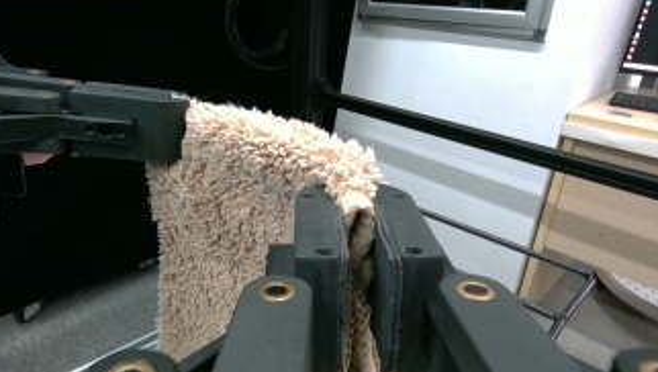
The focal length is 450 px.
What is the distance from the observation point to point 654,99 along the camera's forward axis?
4.266 ft

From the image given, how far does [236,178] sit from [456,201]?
144.5 cm

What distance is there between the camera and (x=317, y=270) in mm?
77

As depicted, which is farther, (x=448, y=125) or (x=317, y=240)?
(x=448, y=125)

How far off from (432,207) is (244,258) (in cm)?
148.7

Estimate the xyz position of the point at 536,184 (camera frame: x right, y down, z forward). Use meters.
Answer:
(0.610, -0.003, 1.328)

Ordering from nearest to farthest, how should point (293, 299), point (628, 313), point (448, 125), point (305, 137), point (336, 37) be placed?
point (293, 299) → point (305, 137) → point (448, 125) → point (336, 37) → point (628, 313)

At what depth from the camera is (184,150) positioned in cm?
16.7

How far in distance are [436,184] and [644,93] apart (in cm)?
72.0

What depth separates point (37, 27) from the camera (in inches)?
41.03

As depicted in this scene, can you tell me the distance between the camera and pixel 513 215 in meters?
1.40

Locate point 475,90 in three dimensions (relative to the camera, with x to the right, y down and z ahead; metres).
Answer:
(0.443, -0.289, 1.370)

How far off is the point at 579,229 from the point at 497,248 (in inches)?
9.73

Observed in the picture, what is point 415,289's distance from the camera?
0.08m

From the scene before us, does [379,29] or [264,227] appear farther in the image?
[379,29]

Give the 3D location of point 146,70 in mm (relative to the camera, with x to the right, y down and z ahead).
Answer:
(-525, -332, 1257)

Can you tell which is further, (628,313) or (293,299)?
(628,313)

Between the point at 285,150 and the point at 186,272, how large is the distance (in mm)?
80

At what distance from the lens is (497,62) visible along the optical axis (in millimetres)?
1303

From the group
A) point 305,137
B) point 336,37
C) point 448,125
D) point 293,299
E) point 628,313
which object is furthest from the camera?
point 628,313

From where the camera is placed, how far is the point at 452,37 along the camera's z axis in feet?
4.52

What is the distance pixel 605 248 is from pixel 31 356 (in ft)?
5.62

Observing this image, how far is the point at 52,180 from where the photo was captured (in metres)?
1.28
